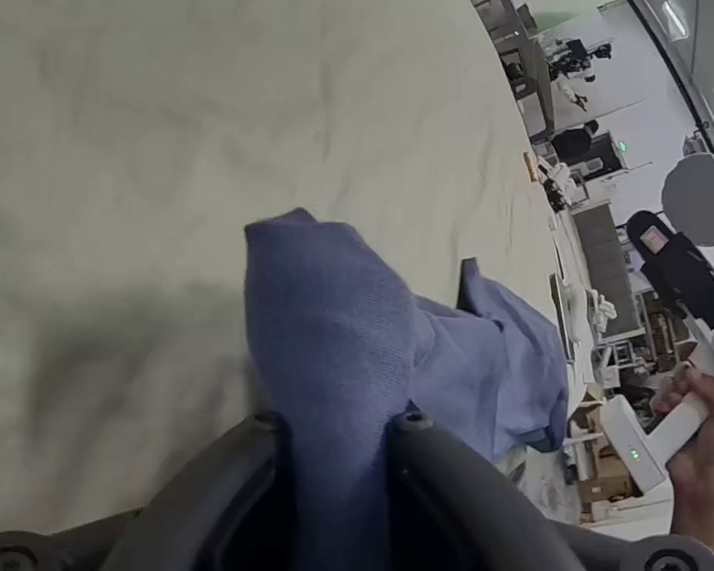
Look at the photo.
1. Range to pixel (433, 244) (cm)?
32.0cm.
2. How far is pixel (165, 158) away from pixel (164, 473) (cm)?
10.1cm.
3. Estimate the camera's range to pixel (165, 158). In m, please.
0.132m.
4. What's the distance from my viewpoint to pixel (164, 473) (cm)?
11.6cm.
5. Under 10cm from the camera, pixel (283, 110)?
No.
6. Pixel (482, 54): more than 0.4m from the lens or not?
Yes.
